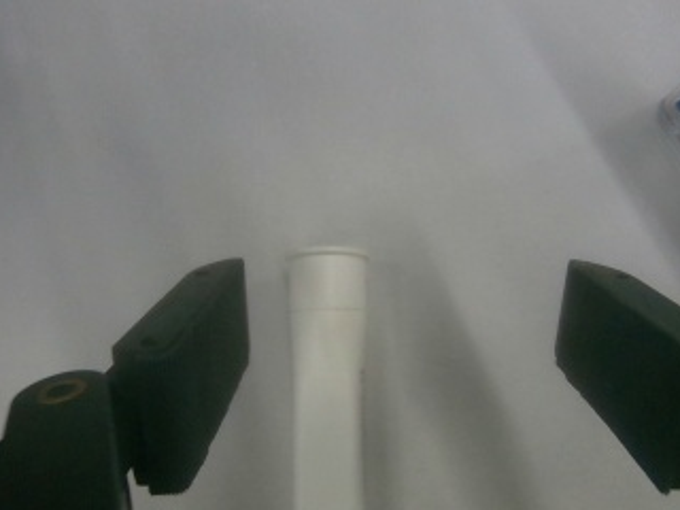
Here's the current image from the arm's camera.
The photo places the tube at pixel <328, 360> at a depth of 133 millimetres.
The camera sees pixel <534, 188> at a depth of 161 millimetres.
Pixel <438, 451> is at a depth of 145 millimetres.
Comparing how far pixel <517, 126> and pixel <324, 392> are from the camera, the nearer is pixel <324, 392>.
